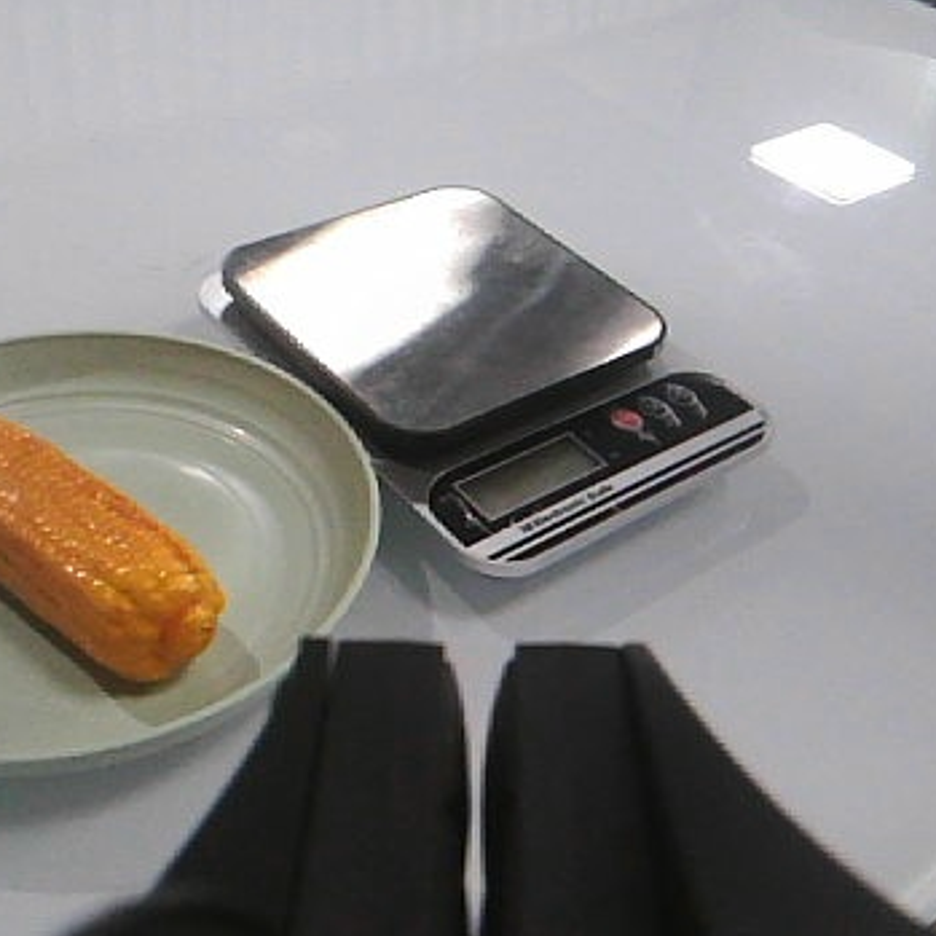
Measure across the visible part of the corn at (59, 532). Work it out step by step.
Real span: about 4.2 cm
Edge pixels: (12, 593), (101, 479)
Apparent span = sqrt((101 - 12)^2 + (593 - 479)^2) = 145 px
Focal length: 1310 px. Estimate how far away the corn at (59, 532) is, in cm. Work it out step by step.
Depth = focal length * real span / apparent span = 1310 * 4.2 / 145 = 37.9 cm
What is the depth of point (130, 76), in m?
0.75
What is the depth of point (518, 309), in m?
0.52
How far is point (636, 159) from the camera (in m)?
0.72
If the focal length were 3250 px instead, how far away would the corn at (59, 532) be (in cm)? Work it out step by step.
Depth = focal length * real span / apparent span = 3250 * 4.2 / 145 = 94.1 cm
